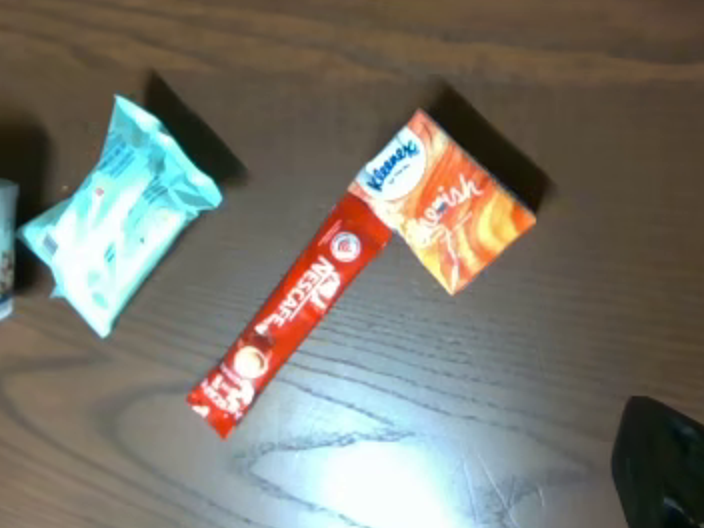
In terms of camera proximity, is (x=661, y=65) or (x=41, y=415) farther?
(x=41, y=415)

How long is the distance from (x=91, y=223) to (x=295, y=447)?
17.1cm

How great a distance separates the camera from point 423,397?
348mm

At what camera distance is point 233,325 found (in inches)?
14.63

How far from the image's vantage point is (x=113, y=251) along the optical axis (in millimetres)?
355

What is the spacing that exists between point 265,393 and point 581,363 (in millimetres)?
166

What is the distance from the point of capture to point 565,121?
312mm

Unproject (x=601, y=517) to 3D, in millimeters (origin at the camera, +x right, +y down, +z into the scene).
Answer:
(117, 120, 333)

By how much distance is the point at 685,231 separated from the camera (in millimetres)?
306

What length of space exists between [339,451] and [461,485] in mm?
66

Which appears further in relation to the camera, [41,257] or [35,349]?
[35,349]

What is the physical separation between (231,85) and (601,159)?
0.193m

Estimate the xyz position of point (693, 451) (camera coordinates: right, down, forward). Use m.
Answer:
(0.041, 0.022, 0.085)

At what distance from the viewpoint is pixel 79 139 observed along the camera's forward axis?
1.259 feet

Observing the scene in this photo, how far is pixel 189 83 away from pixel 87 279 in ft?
0.426

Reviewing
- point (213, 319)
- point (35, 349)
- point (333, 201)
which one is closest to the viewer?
point (333, 201)

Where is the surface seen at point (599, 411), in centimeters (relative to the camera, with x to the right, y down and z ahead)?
(11.5, 6.9, 32.7)

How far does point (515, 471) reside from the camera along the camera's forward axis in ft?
1.117

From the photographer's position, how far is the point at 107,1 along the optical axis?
1.202 ft

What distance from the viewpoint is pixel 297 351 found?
364 mm

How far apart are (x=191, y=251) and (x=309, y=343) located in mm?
87

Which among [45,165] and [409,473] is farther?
[45,165]

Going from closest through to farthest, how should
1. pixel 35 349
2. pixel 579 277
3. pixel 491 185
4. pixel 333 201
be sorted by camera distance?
pixel 491 185, pixel 579 277, pixel 333 201, pixel 35 349
